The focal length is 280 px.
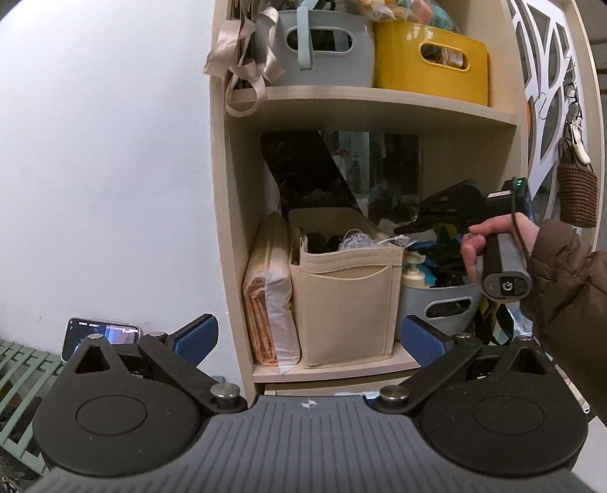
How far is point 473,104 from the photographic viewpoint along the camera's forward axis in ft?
0.934

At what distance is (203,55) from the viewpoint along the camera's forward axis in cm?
24.9

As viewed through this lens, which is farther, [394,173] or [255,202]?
[394,173]

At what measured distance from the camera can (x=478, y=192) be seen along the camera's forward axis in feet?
0.900

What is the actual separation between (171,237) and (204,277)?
0.207ft

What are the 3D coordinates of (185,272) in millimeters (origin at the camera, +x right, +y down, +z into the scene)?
(-154, 28, 326)

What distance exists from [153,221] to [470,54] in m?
0.494

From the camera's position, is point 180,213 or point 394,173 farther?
point 394,173

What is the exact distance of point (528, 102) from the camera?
22.39 inches

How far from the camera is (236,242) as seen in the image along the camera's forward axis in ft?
1.102

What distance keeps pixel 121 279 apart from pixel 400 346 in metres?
0.428

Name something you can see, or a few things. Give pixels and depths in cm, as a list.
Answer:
- grey bin (440, 307): 38.5 cm
- yellow basket (429, 65): 30.1 cm
- beige felt organiser (347, 303): 34.9 cm
- grey basket (323, 49): 28.9 cm
- paper packet (271, 300): 35.0 cm

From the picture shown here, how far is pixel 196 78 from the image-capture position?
25.7 centimetres

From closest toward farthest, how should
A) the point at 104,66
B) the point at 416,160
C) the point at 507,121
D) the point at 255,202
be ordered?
the point at 104,66 → the point at 507,121 → the point at 255,202 → the point at 416,160

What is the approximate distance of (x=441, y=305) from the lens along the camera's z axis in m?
0.382

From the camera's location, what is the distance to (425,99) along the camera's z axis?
11.11 inches

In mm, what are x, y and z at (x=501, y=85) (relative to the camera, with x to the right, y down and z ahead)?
(287, -247, 301)

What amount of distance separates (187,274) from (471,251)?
321 mm
